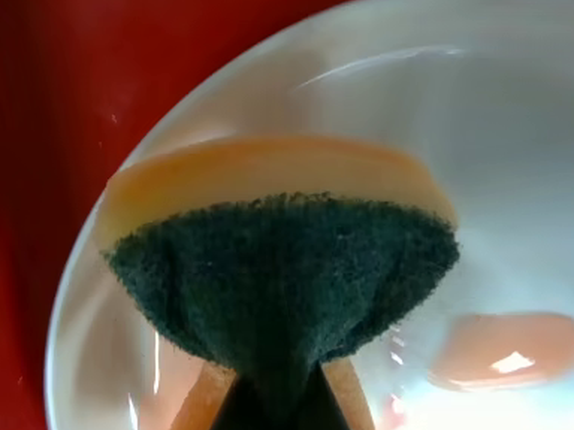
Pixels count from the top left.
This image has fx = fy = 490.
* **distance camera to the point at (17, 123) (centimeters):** 11
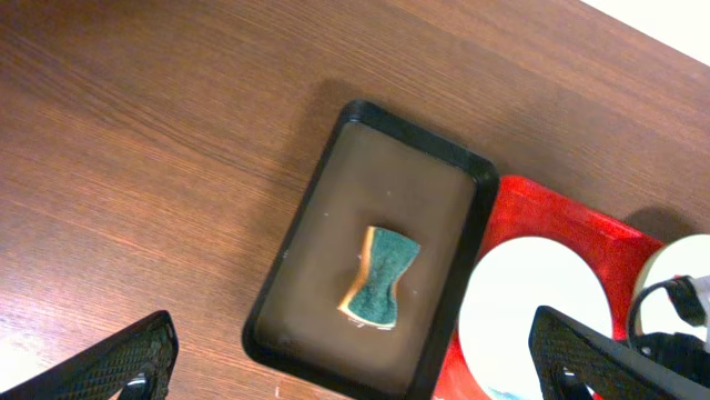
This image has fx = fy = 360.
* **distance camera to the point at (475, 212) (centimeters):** 40
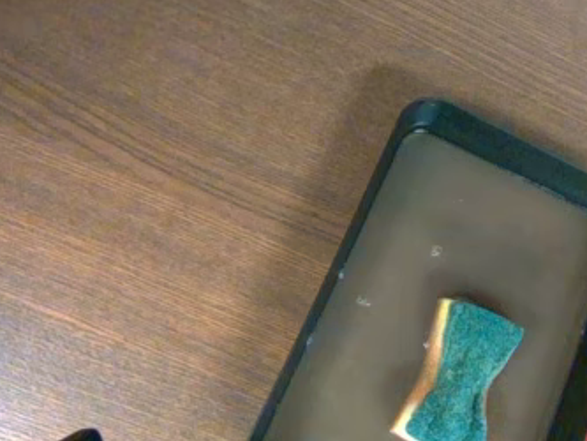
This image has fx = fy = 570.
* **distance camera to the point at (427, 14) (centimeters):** 43
